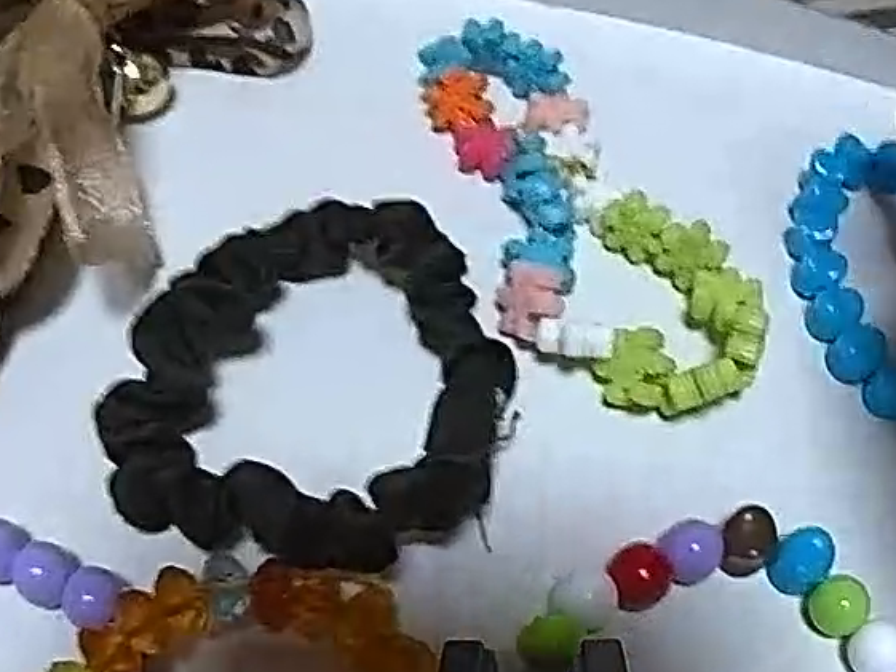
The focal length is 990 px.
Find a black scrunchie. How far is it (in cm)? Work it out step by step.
Position in the image: (197, 321)
Endpoints: (133, 345), (503, 409)
Apparent span = √((503 - 133)² + (409 - 345)²) = 375 px
Real span ≈ 5.8 cm
Distance = focal length · real span / apparent span = 990 · 5.8 / 375 = 15.3 cm
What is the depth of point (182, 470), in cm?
13.7
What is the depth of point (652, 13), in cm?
20.9
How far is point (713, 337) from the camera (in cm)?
16.9
